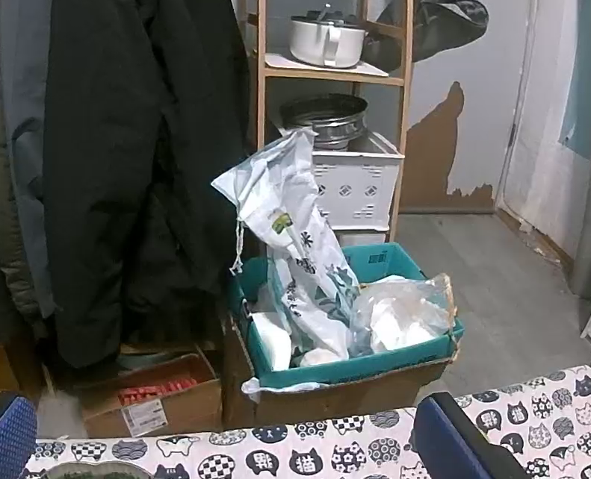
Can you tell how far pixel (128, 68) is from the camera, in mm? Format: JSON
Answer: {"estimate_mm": 532}
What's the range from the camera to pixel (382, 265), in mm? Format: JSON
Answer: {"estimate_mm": 922}
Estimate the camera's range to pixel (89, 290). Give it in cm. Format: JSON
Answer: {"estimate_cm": 57.9}
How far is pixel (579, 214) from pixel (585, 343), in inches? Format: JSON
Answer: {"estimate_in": 23.7}
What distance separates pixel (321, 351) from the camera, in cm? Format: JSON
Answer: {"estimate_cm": 70.6}
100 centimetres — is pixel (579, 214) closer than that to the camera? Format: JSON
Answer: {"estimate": false}
